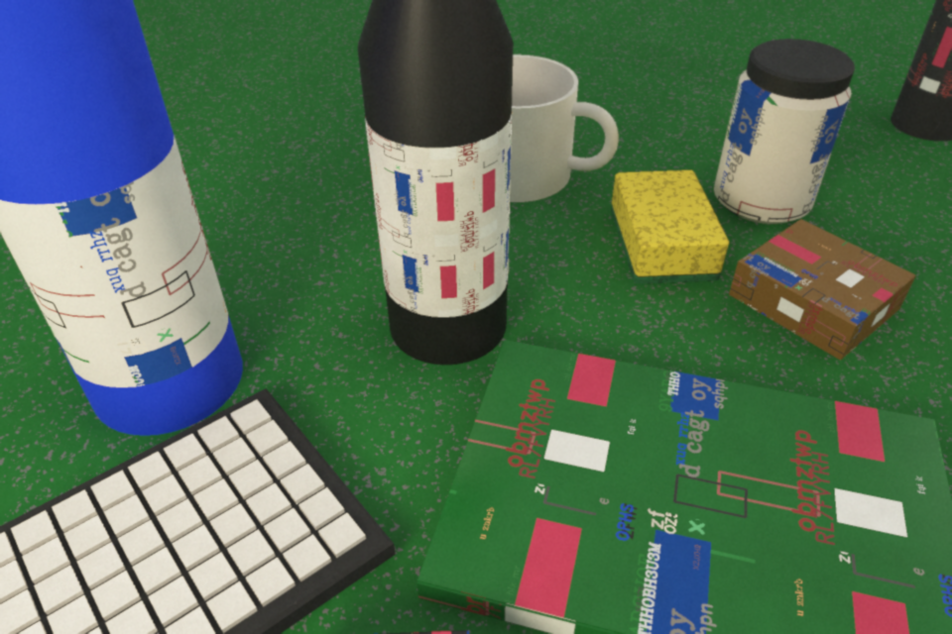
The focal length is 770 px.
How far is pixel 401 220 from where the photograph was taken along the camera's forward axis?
1.330 feet

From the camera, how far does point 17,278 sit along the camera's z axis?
537 mm

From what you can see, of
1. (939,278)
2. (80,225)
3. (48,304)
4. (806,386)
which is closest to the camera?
(80,225)

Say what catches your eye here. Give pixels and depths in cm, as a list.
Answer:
- box (820,287): 47.6 cm
- jar (782,129): 52.1 cm

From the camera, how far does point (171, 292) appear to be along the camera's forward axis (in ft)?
1.256

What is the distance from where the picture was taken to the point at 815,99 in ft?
1.670

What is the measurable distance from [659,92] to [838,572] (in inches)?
20.26

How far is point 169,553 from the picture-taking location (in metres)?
0.357

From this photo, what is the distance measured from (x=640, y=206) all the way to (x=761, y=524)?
24.5cm

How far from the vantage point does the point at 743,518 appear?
37.1 cm

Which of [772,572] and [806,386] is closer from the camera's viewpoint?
[772,572]

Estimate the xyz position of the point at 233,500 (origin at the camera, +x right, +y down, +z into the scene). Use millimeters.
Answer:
(-120, 91, 379)

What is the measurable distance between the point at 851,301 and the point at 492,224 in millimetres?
229

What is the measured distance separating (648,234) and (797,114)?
0.421 feet

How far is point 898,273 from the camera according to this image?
1.591ft

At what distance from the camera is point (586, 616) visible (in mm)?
335

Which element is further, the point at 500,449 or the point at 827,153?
the point at 827,153

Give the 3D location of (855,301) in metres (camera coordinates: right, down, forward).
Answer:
(0.231, -0.009, 0.466)
